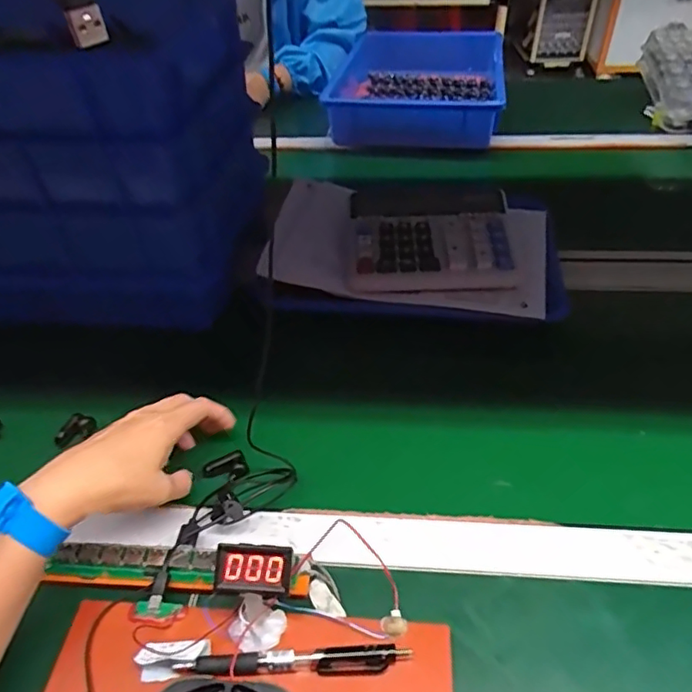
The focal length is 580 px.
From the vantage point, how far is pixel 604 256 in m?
0.682

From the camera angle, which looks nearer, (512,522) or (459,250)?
(512,522)

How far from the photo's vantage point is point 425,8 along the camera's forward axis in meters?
2.337

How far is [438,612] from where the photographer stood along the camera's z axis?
398mm

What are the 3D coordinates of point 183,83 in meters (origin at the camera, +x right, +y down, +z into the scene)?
(-0.147, -0.237, 0.523)

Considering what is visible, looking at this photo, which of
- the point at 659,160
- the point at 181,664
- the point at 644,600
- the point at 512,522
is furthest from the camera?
the point at 659,160

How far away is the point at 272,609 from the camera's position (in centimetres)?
38.9

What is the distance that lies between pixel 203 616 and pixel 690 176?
3.096 feet

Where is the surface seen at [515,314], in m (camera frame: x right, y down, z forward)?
(0.171, -0.032, 0.585)

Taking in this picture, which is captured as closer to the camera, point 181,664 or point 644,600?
point 181,664

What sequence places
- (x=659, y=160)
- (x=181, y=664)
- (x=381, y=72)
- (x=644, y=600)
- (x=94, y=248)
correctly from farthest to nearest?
1. (x=381, y=72)
2. (x=659, y=160)
3. (x=94, y=248)
4. (x=644, y=600)
5. (x=181, y=664)

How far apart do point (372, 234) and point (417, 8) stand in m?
2.097

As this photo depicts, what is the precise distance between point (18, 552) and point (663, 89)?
3.445 ft

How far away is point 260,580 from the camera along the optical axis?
1.201 feet

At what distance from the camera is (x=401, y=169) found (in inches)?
34.21

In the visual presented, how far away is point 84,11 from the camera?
0.204 m

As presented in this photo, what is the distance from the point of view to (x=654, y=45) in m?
0.957

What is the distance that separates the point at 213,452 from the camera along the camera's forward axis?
1.676 feet

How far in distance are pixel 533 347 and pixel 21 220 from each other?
3.582 feet

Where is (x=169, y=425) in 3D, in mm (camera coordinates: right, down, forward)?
(-135, 61, 442)

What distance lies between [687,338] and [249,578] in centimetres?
123.0

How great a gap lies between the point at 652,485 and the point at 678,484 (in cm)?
2.2

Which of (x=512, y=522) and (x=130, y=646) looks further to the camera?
(x=512, y=522)
